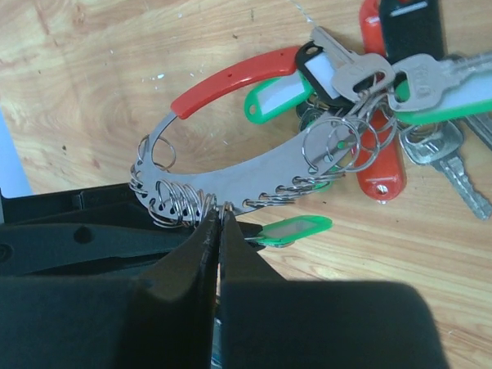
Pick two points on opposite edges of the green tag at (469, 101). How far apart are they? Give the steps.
Actual span ≈ 1.2 cm
Edges: (464, 83), (473, 114)
Span in the image = √((473 - 464)² + (114 - 83)²) = 32 px
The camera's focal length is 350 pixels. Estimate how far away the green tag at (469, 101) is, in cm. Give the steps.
Depth = focal length · actual span / span in the image = 350 · 1.2 / 32 = 13.1 cm
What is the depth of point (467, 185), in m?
0.157
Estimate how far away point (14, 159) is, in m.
0.718
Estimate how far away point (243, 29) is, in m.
0.210
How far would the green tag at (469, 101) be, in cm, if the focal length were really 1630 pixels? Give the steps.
Depth = focal length · actual span / span in the image = 1630 · 1.2 / 32 = 61.1 cm
